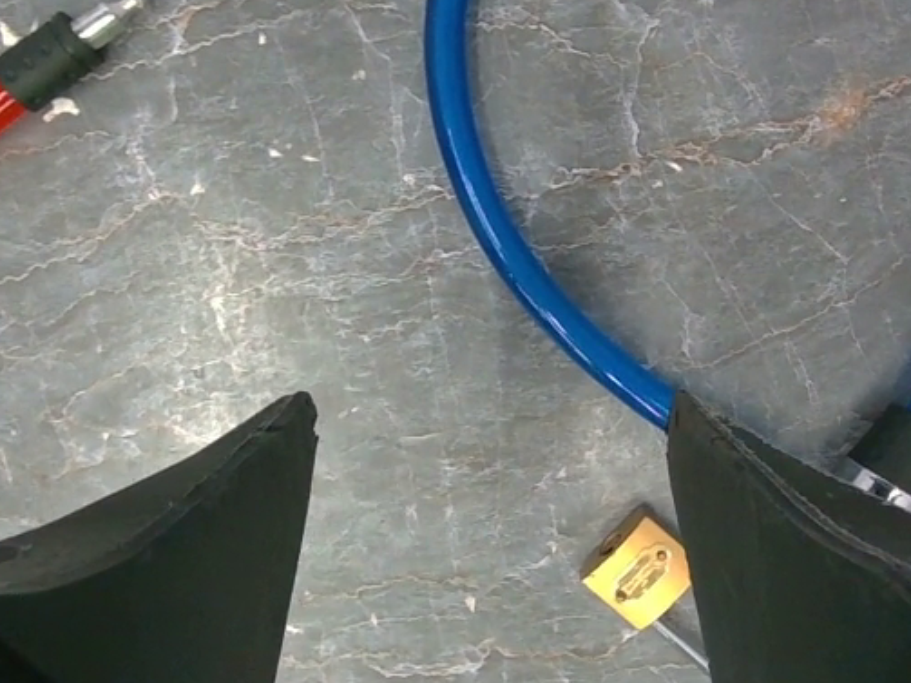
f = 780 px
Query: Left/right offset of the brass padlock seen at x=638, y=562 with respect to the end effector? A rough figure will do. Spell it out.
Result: four centimetres right
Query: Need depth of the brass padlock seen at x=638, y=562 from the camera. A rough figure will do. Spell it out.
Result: twenty-four centimetres
